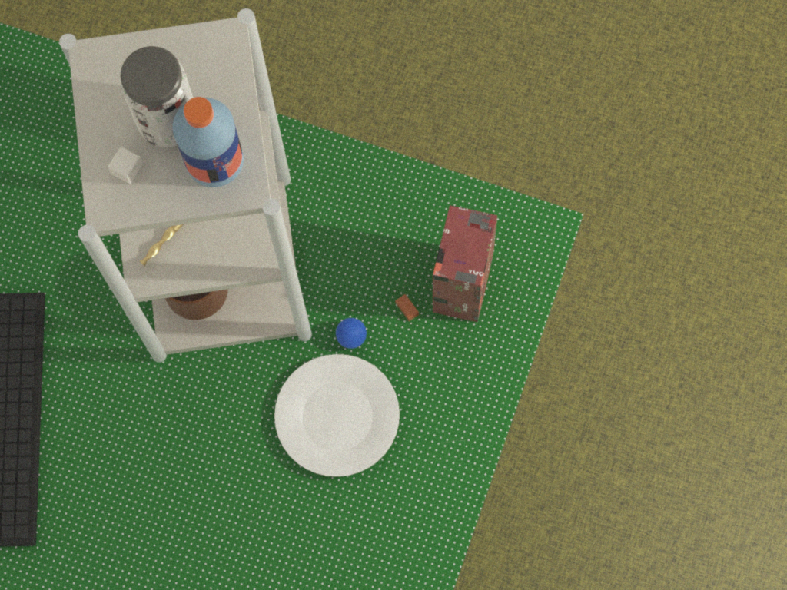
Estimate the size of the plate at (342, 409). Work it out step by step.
Physical size ≈ 17.0 cm
Edges: (293, 459), (380, 372)
Size in the image = √((380 − 293)² + (459 − 372)²) = 123 px
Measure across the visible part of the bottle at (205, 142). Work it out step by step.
Physical size ≈ 6.4 cm
Edges: (180, 151), (236, 132)
Size in the image = √((236 − 180)² + (151 − 132)²) = 59 px
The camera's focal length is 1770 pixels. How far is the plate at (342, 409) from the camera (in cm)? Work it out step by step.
Distance from the camera = focal length × physical size / size in the image = 1770 × 17.0 / 123 = 244.6 cm
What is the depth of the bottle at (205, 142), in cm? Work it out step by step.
Distance from the camera = focal length × physical size / size in the image = 1770 × 6.4 / 59 = 192.0 cm
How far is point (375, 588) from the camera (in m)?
2.39
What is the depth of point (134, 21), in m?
3.53
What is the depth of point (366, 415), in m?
2.46
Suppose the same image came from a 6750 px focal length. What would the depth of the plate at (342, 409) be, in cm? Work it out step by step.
Distance from the camera = focal length × physical size / size in the image = 6750 × 17.0 / 123 = 932.9 cm
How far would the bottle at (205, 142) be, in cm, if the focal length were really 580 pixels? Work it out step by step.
Distance from the camera = focal length × physical size / size in the image = 580 × 6.4 / 59 = 62.9 cm
